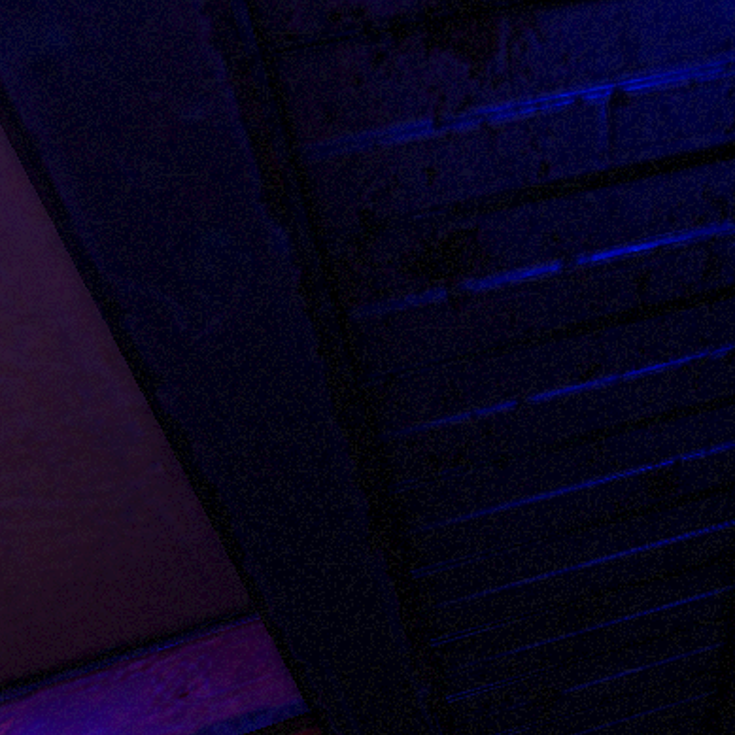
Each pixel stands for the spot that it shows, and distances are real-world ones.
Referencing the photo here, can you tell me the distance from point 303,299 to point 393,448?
586mm

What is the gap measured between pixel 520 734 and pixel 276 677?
1.06 metres

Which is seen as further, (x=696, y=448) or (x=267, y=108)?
(x=696, y=448)

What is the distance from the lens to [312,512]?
4.80 ft

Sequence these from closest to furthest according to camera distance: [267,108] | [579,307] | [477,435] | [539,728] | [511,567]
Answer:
[267,108] < [579,307] < [477,435] < [511,567] < [539,728]

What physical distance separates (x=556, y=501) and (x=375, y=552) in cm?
63

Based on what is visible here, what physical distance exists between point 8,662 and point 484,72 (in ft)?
9.06

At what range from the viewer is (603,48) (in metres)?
1.28

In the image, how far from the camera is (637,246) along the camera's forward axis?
4.82 feet

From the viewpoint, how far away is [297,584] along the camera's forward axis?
1560mm

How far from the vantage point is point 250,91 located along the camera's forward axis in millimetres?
1078

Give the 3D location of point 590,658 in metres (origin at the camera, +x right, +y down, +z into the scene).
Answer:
(0.88, 1.16, 2.18)

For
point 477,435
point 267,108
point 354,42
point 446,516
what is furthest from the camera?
point 446,516

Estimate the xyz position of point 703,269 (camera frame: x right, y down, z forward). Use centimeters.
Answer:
(88, -25, 151)

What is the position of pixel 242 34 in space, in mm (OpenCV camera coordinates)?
(-181, -504, 1048)

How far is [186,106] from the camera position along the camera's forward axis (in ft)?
3.55

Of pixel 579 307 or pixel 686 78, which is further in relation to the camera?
pixel 579 307

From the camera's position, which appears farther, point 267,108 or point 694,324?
point 694,324

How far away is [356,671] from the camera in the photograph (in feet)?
5.71

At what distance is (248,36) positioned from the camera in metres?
1.05

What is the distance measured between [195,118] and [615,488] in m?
1.49

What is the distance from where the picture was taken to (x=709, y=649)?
7.36ft

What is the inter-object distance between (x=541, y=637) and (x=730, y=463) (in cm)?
92
